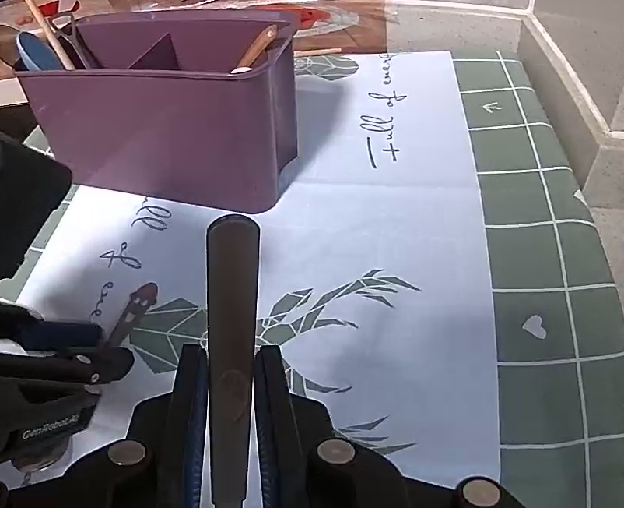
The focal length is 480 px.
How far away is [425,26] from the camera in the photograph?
0.42 metres

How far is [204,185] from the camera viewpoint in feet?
1.01

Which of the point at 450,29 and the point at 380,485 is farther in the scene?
the point at 450,29

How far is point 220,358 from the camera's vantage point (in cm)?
11.5

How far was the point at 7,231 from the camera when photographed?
113mm

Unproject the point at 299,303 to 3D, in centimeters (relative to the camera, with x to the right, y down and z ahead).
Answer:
(-0.7, 2.8, 27.3)

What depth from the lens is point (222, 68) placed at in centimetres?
31.0

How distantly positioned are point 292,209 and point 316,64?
0.633 ft

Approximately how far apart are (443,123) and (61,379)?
323mm

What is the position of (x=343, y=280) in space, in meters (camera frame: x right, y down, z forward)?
(0.019, 0.016, 0.281)

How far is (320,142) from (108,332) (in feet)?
0.69

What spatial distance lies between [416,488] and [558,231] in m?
0.26

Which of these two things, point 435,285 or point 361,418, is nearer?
point 361,418

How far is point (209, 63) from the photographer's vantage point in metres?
0.31

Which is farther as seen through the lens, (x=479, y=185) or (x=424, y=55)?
(x=424, y=55)

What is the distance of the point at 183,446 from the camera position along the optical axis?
7.8 cm

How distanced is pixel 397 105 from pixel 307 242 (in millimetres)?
163

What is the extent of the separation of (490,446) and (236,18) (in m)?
0.29

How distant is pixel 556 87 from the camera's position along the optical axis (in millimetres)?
338

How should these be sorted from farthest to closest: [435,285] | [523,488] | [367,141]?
[367,141]
[435,285]
[523,488]

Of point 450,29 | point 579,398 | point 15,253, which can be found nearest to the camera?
point 15,253

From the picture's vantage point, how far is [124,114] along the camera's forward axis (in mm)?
275

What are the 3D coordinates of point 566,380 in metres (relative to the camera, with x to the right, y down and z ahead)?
(0.140, 0.068, 0.227)
